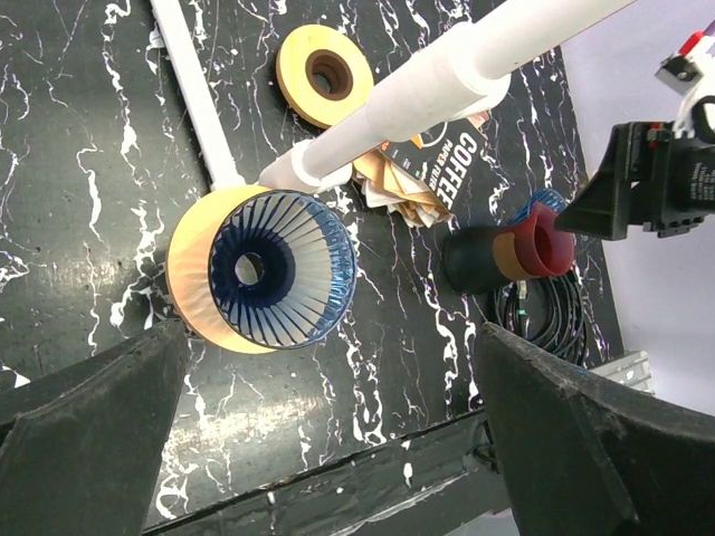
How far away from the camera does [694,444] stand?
6.1cm

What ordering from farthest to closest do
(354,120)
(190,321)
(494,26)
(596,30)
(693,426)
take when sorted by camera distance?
(596,30) > (190,321) > (354,120) > (494,26) > (693,426)

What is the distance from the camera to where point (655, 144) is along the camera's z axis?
41.7cm

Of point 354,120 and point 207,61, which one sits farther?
point 207,61

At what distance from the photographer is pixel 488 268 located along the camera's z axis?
0.579m

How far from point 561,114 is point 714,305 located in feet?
1.229

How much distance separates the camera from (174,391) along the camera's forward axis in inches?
5.44

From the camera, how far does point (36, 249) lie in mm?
387

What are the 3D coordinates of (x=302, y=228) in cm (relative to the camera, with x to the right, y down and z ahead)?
(-3.8, -2.7, 32.5)

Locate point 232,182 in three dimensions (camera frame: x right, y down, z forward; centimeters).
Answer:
(-12.0, -8.2, 45.9)

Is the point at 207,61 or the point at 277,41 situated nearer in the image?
the point at 207,61

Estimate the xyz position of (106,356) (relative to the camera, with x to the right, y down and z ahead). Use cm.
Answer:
(-5.7, 2.0, 10.6)

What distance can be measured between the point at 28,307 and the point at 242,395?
0.200 meters

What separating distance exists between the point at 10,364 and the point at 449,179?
18.71 inches

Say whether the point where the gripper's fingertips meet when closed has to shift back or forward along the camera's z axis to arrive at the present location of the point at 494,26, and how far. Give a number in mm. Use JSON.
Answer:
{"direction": "forward", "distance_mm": 42}

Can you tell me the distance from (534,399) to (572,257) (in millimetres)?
535

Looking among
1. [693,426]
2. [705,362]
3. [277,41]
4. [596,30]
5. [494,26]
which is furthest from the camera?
[596,30]

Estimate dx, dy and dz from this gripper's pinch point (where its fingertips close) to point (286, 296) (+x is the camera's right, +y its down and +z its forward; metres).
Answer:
(-0.042, 0.001, 0.193)

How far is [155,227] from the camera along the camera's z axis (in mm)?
441

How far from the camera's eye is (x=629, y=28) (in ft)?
2.562

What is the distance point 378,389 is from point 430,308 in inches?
4.86

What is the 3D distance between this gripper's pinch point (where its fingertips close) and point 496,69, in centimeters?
13.3

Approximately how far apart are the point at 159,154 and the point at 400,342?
33.1 cm

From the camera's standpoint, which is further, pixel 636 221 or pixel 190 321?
pixel 636 221

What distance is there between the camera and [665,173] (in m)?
0.411

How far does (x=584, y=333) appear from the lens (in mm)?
752

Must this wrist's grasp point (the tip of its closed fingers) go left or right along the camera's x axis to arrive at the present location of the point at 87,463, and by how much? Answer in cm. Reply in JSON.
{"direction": "left", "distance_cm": 4.1}
